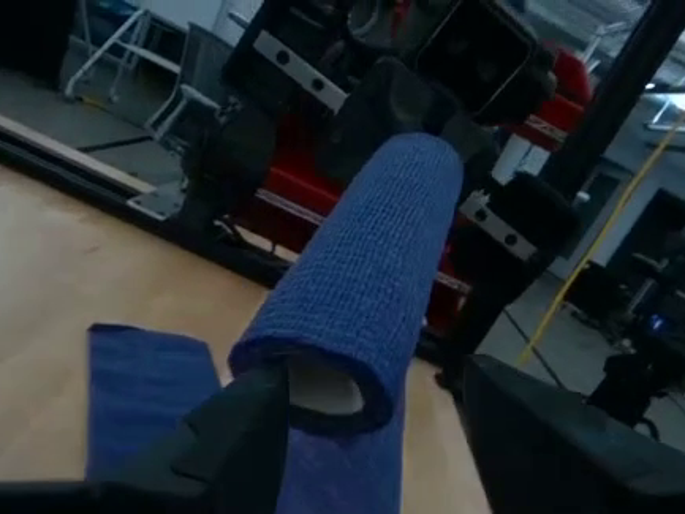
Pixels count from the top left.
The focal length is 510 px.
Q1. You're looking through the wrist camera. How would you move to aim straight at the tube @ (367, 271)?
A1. Left: 1 mm / up: 16 mm

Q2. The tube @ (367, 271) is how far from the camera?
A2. 127 mm

